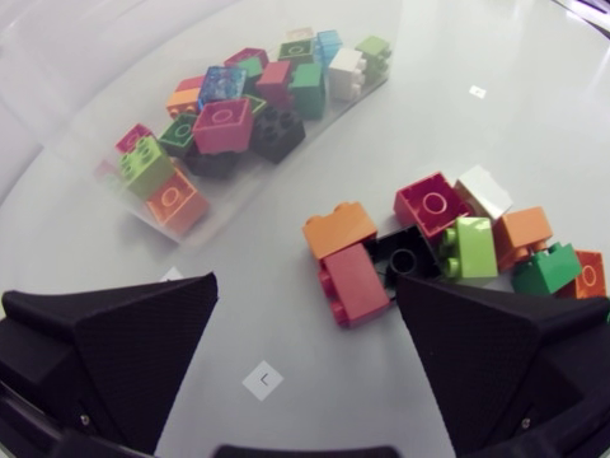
point (243, 232) distance to camera = 18 cm
distance camera to point (215, 377) = 14 cm
viewer distance to point (264, 360) = 14 cm
camera depth of the loose bricks located at (445, 242) = 13 cm
